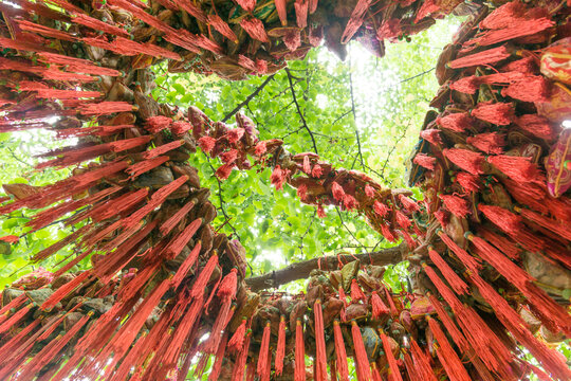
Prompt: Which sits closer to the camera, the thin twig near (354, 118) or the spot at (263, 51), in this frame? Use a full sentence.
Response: In the depth comparison of the thin twig near (354, 118) and the spot at (263, 51), the closer one is the spot at (263, 51).

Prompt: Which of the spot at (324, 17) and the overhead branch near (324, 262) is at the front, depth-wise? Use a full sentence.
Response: Of the two, the spot at (324, 17) and the overhead branch near (324, 262), the one nearest the camera is the spot at (324, 17).

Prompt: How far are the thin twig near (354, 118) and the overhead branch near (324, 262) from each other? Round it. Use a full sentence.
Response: The estimated distance from the overhead branch near (324, 262) to the thin twig near (354, 118) is 104 centimeters.

